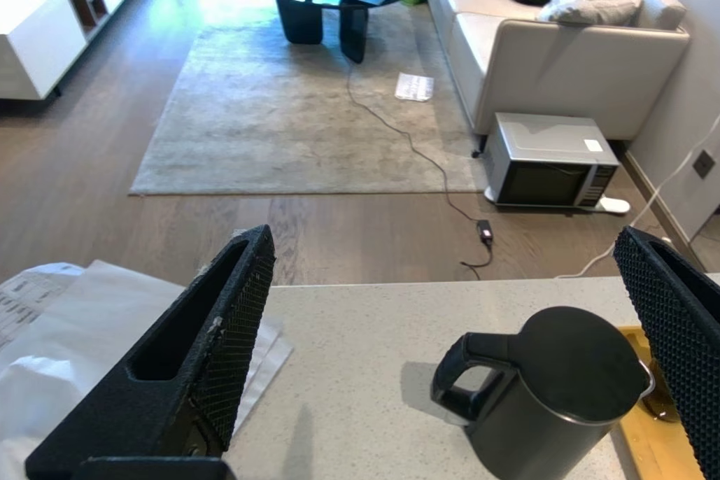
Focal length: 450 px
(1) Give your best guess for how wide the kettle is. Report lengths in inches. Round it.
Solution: 6 inches
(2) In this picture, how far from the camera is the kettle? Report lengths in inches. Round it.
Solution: 15 inches
